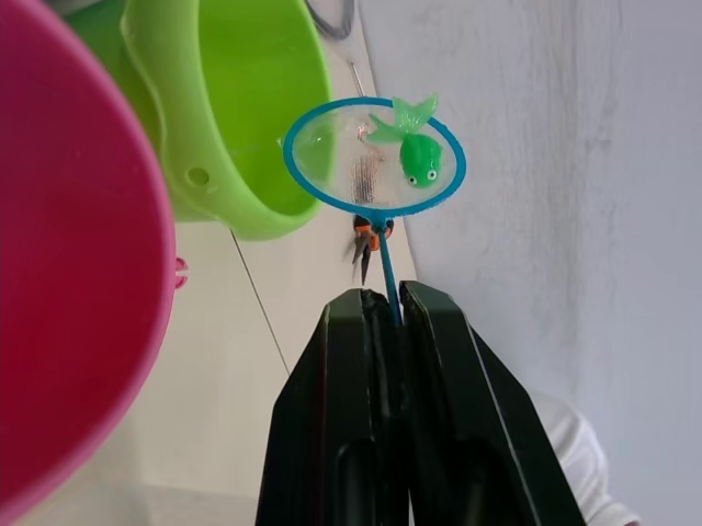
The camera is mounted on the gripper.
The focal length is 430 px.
**Estimate how far the spot at pixel (231, 276) lies from the spot at pixel (296, 159) in the physical scene. Reply in plain English.**
Between the spot at pixel (296, 159) and the spot at pixel (231, 276), the distance is 12.5 centimetres.

**How far is the spot at pixel (411, 128) to the spot at pixel (648, 341)? Reply in plain English.**
Measured point to point, the spot at pixel (411, 128) and the spot at pixel (648, 341) are 64.0 centimetres apart.

**The spot at pixel (550, 242) and the spot at pixel (661, 248): distance? Reply in plain English.**
Measured point to point, the spot at pixel (550, 242) and the spot at pixel (661, 248) are 13.5 centimetres apart.

**How much deeper does the spot at pixel (661, 248) sit in the image than the spot at pixel (231, 276)? Reply in plain English.**
From the viewpoint, the spot at pixel (661, 248) is farther than the spot at pixel (231, 276) by approximately 28.0 centimetres.

**From this vantage point, how far off is the spot at pixel (649, 50)? Reply in plain English.**
In this image, the depth of the spot at pixel (649, 50) is roughly 45.0 centimetres.

**How much farther into the scene does the spot at pixel (550, 242) lie than the spot at pixel (296, 159)? Reply in plain English.**
The front-to-back separation from the spot at pixel (296, 159) back to the spot at pixel (550, 242) is 42.8 centimetres.

